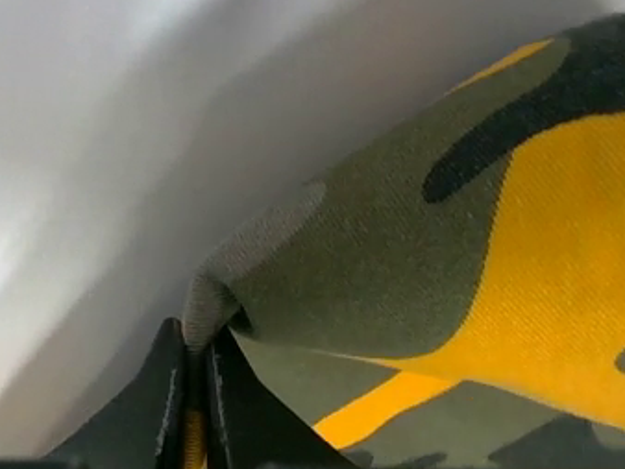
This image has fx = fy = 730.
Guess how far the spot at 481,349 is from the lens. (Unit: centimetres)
13.1
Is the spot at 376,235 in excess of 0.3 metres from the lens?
No
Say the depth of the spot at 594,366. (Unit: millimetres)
134
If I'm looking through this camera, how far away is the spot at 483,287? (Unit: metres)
0.127
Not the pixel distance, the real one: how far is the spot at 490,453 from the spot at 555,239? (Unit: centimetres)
10.2
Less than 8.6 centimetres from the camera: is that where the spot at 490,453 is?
No
